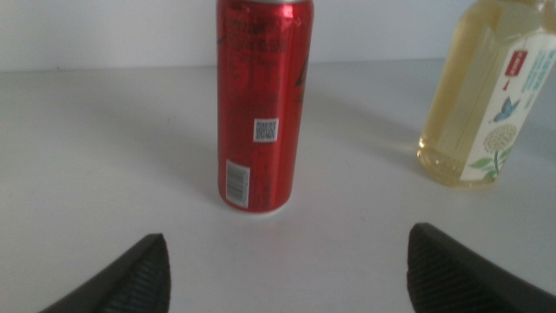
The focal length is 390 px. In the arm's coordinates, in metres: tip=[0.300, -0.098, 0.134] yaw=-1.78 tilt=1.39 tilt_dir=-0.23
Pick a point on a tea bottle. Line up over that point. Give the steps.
Tea bottle: pixel (491, 96)
Where the gripper would land: below the picture
Offset right in the picture ≈ 0.157 m
Offset up in the picture ≈ 0.182 m
Picture right, in the arm's axes = (cos(yaw), sin(yaw)) = (cos(-1.78), sin(-1.78)) = (-0.208, -0.978)
Picture up, in the arm's axes = (-sin(yaw), cos(yaw)) = (0.978, -0.208)
Move = offset right × picture right + offset up × picture up = 0.157 × (-0.208, -0.978) + 0.182 × (0.978, -0.208) = (0.145, -0.191) m
New position = tip + move = (0.300, -0.098) + (0.145, -0.191) = (0.445, -0.289) m
Length of the move = √(0.145² + (-0.191)²) = 0.240 m
Lined up to begin with (within 0.02 m)? 0.240 ≥ 0.02, so no
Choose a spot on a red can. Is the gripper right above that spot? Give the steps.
Red can: pixel (260, 103)
Where the gripper would land: below the picture
Offset right in the picture ≈ -0.013 m
Offset up in the picture ≈ 0.120 m
Picture right, in the arm's axes = (cos(yaw), sin(yaw)) = (cos(-1.78), sin(-1.78)) = (-0.208, -0.978)
Picture up, in the arm's axes = (-sin(yaw), cos(yaw)) = (0.978, -0.208)
Move = offset right × picture right + offset up × picture up = -0.013 × (-0.208, -0.978) + 0.120 × (0.978, -0.208) = (0.120, -0.012) m
New position = tip + move = (0.300, -0.098) + (0.120, -0.012) = (0.420, -0.110) m
Length of the move = √(0.120² + (-0.012)²) = 0.121 m
Lined up (within 0.02 m)? 0.121 ≥ 0.02, so no
